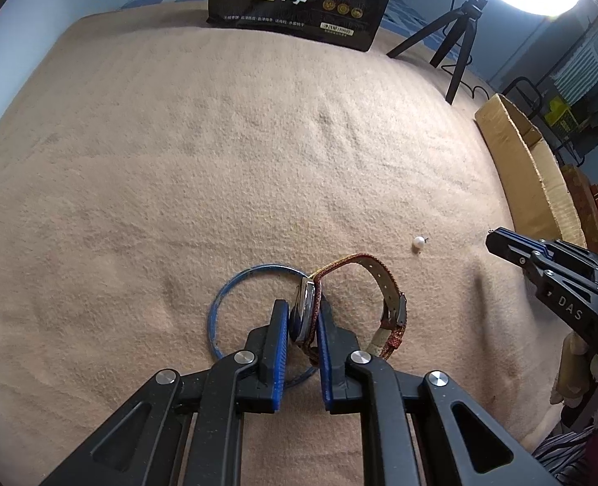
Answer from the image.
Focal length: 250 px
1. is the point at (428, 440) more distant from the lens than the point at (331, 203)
nope
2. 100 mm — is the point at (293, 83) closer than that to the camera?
nope
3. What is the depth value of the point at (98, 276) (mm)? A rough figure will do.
117
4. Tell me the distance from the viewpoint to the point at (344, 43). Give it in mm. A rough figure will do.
272
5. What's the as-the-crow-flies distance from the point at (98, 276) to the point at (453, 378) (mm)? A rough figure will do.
252
